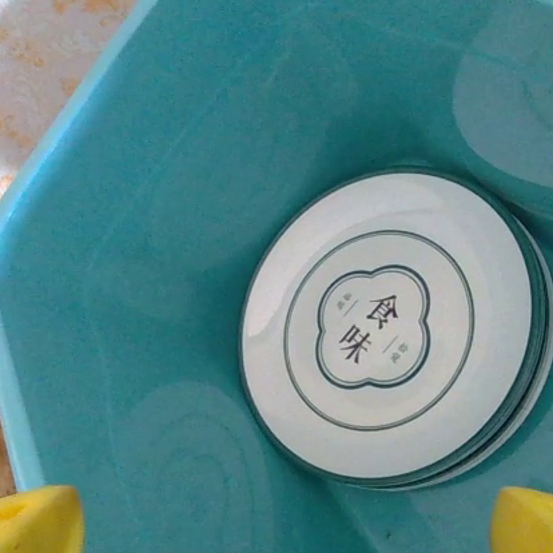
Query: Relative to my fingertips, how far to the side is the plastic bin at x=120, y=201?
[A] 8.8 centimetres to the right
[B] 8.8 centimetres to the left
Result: B
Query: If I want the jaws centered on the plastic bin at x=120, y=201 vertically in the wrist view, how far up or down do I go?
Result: 0.7 centimetres up
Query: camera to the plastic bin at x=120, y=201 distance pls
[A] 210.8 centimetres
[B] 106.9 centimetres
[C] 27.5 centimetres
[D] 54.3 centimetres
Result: C
